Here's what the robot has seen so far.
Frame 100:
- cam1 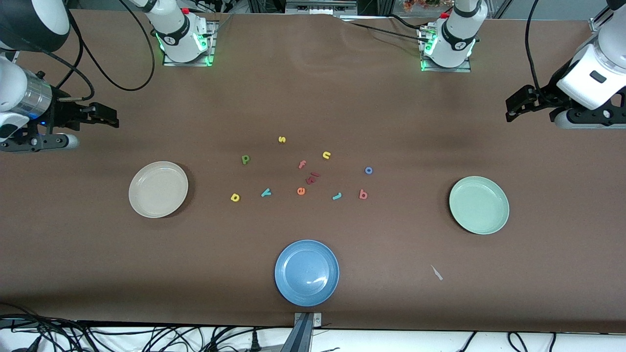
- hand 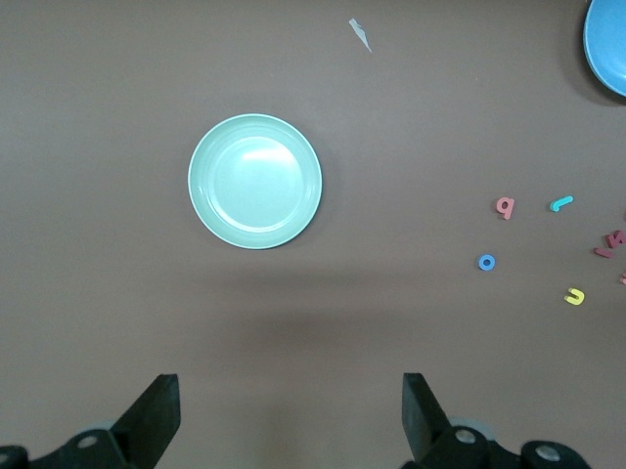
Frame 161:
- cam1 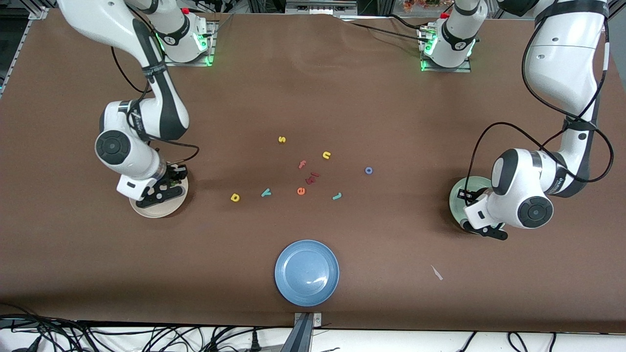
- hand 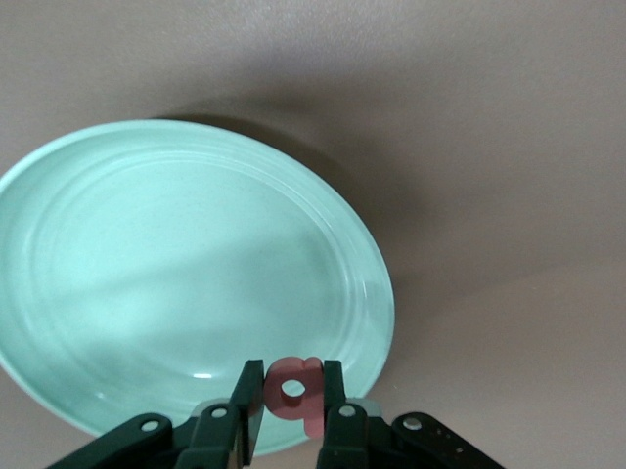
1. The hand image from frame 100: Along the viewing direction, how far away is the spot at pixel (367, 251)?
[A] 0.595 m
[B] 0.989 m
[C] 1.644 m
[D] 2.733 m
[A] 0.595 m
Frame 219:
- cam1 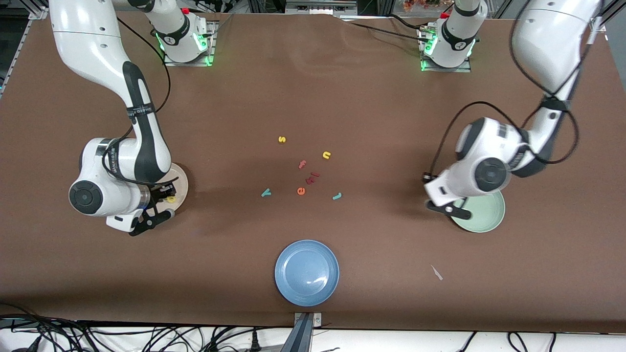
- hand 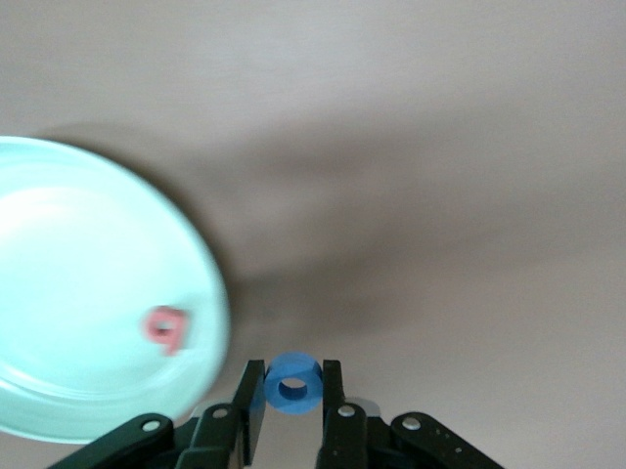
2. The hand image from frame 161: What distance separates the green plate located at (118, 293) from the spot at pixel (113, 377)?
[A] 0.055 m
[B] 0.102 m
[A] 0.055 m
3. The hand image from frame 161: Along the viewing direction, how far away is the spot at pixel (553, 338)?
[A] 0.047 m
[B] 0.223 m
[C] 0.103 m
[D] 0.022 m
[B] 0.223 m
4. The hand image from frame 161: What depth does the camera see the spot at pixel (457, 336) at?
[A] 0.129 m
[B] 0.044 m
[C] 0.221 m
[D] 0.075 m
[C] 0.221 m
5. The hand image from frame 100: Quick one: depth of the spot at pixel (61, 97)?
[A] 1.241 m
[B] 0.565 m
[B] 0.565 m
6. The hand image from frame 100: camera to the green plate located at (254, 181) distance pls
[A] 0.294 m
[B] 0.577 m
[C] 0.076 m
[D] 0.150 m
[B] 0.577 m
